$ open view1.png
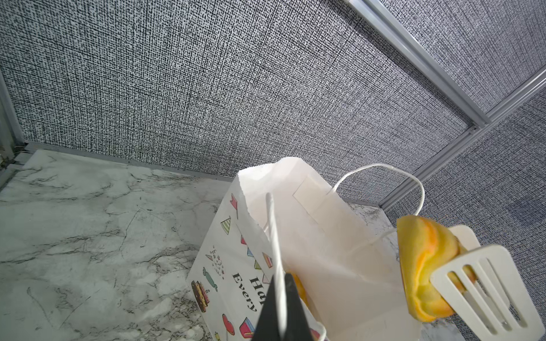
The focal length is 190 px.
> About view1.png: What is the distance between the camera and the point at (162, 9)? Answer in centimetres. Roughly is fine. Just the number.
32
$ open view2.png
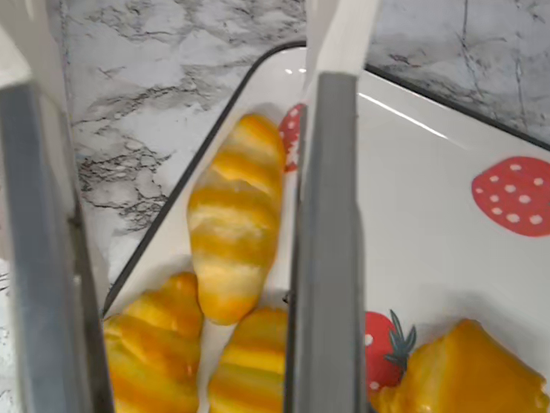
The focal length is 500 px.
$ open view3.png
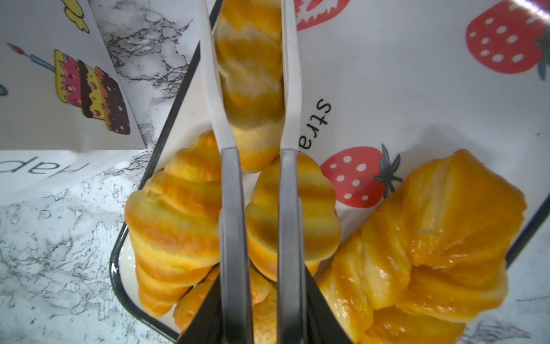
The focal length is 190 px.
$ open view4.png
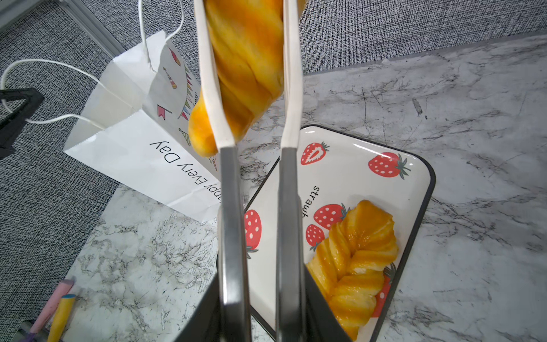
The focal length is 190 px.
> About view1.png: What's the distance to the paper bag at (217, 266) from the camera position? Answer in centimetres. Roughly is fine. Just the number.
25
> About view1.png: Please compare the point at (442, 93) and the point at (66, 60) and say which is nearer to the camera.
point at (66, 60)
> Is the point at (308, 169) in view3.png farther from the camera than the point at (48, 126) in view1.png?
No
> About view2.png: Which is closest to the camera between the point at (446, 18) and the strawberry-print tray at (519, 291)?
strawberry-print tray at (519, 291)
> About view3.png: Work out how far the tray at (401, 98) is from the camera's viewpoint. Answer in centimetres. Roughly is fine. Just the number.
14
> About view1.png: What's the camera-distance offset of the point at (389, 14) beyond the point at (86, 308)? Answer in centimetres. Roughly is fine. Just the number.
9
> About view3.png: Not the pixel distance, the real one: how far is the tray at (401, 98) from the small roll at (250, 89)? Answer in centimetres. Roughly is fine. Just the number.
11
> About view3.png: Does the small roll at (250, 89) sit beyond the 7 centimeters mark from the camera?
Yes
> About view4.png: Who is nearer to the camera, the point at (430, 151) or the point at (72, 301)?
point at (430, 151)
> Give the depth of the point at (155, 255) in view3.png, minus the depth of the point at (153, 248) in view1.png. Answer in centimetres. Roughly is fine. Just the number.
-23
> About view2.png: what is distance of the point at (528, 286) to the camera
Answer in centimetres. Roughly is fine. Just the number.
33
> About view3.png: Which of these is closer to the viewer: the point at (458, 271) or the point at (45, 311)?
point at (458, 271)
